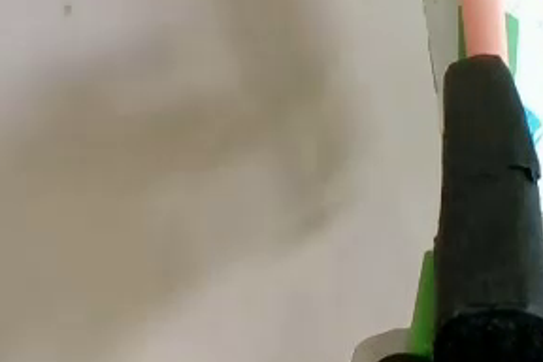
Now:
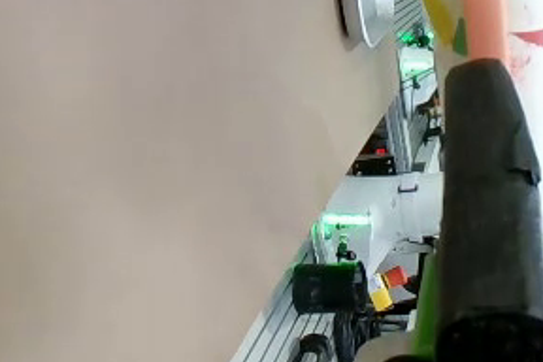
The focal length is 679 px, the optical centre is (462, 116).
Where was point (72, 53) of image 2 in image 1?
[342, 304]
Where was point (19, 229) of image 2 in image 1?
out of view
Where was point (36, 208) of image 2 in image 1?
out of view
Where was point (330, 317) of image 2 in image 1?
out of view
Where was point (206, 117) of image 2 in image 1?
hidden
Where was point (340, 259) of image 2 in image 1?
out of view
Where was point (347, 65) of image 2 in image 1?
out of view
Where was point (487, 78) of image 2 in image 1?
on the gripper
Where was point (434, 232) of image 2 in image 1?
out of view
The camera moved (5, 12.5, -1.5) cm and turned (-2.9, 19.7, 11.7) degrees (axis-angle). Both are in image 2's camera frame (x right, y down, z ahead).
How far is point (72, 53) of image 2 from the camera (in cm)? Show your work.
Same point in image 1: (342, 304)
Lens distortion: too large to triangulate
Estimated depth ~ 29.5 cm
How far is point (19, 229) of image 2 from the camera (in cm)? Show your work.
Same point in image 1: out of view, so can't triangulate
Estimated depth ~ 24.4 cm
